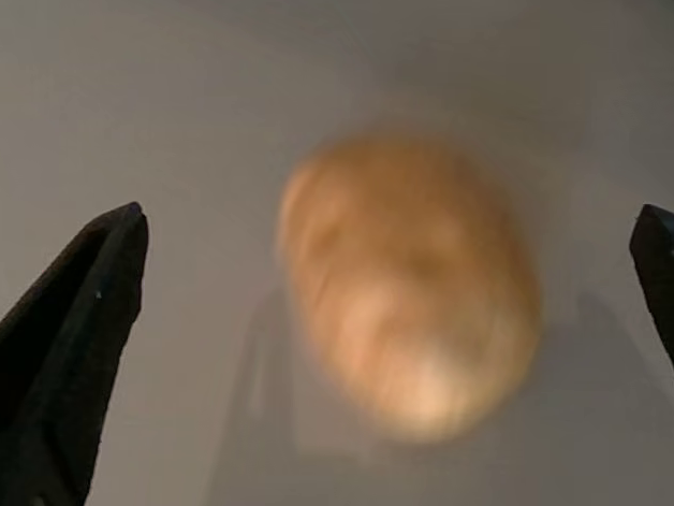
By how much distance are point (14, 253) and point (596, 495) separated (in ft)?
0.571

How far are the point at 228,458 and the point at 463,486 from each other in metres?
0.057

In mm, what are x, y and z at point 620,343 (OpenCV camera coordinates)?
(78, 25, 191)

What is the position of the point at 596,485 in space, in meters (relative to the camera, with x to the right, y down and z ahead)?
(0.063, 0.056, 0.168)

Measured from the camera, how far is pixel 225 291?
19.8 cm

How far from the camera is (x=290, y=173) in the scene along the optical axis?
224 mm

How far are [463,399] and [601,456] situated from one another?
0.046 metres

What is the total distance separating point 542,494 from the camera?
0.544 feet

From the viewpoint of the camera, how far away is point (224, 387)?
18.1cm

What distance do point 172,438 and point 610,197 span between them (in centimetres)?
15.3

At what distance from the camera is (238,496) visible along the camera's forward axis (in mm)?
164

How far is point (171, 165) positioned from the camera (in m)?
0.228

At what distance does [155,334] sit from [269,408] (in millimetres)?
39

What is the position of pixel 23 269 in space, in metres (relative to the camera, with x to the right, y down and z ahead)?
(-0.092, 0.005, 0.202)

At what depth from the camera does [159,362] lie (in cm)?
18.5

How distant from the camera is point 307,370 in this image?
184mm

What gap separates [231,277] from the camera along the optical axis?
201 mm

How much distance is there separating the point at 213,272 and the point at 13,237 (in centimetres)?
6.4
